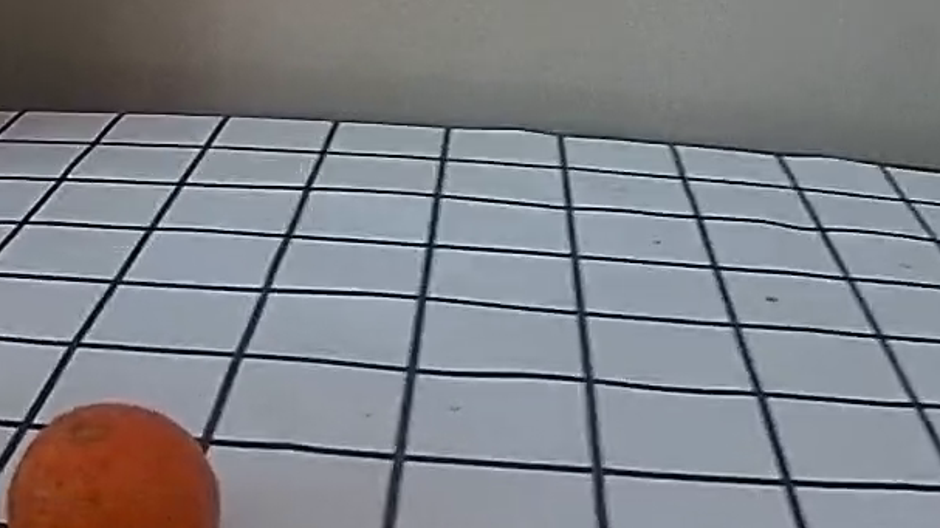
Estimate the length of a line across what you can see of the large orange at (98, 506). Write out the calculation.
True size ~ 4.3 cm
Opposite edges: (5, 506), (219, 506)
Size in the image = 219 - 5 = 214 px
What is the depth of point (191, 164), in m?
0.442
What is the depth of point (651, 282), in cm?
36.8
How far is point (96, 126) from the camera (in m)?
0.475
